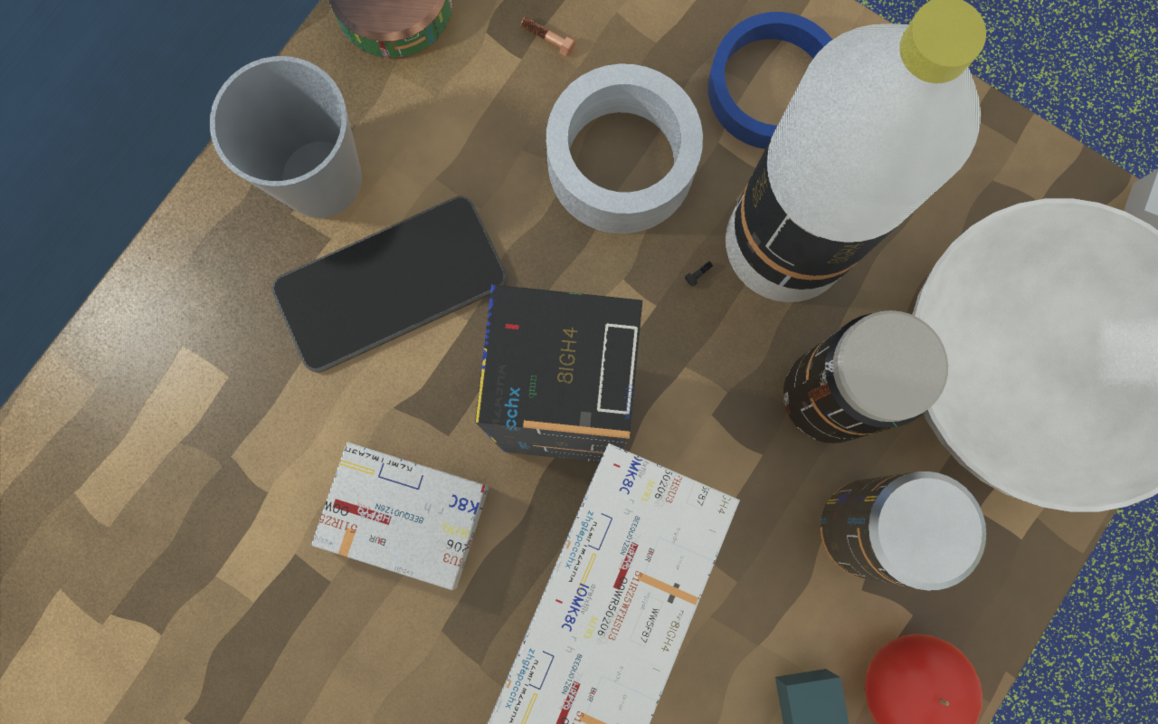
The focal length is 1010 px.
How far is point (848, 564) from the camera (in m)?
0.643
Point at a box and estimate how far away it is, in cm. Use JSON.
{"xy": [558, 372], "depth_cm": 48.6}
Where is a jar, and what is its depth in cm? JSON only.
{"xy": [867, 377], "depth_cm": 55.8}
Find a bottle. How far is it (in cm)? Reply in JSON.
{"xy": [859, 149], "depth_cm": 46.5}
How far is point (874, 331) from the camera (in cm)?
56.2
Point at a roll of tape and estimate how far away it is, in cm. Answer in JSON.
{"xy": [632, 99], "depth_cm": 70.6}
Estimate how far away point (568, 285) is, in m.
0.711
